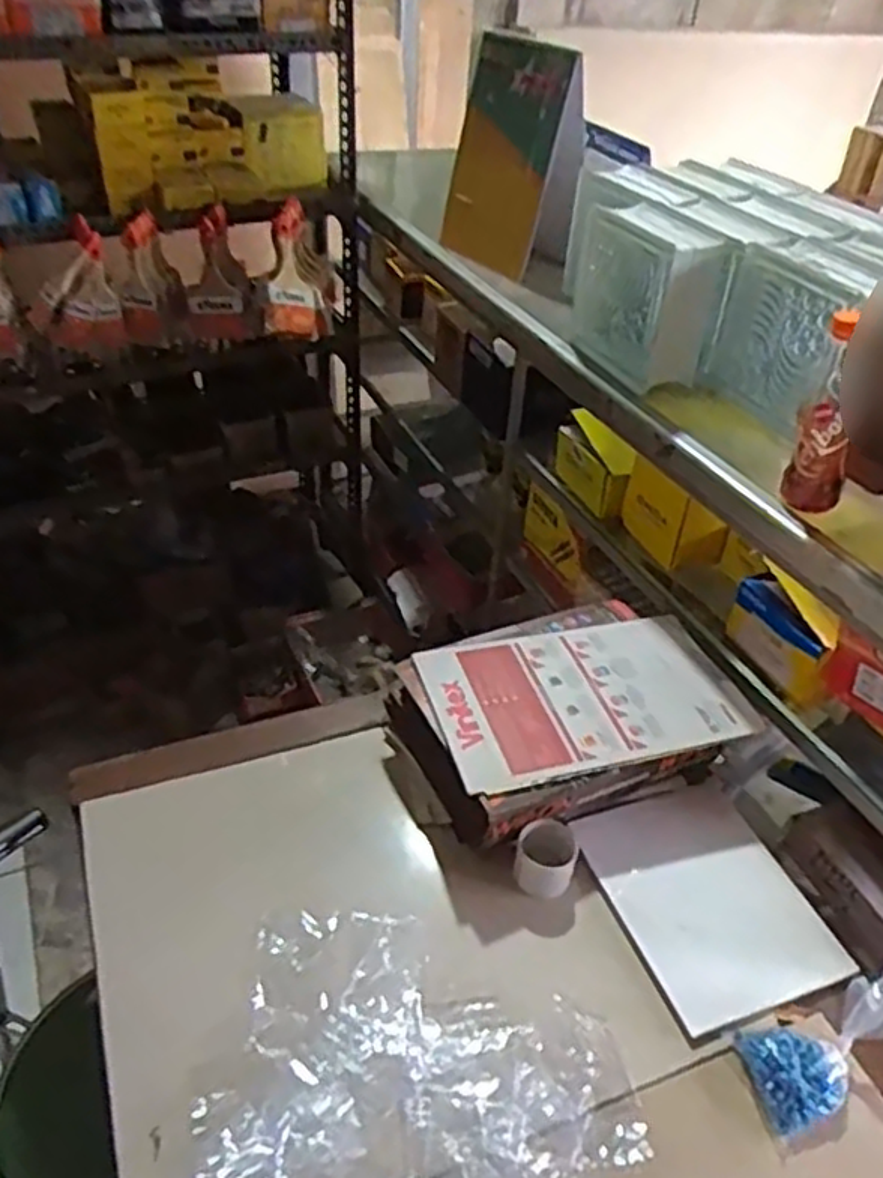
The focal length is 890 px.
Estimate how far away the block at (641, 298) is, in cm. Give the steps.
Edge pixels: (643, 203), (643, 393)
True size ≈ 24.6 cm
Size in pixels = 393 − 203 = 190 px
Distance = focal length × true size / size in pixels = 890 × 24.6 / 190 = 115.2 cm
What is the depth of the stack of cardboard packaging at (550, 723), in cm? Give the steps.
Edge pixels: (415, 763), (712, 665)
True size ≈ 36.7 cm
Size in pixels = √((712 − 415)² + (763 − 665)²) = 313 px
Distance = focal length × true size / size in pixels = 890 × 36.7 / 313 = 104.4 cm
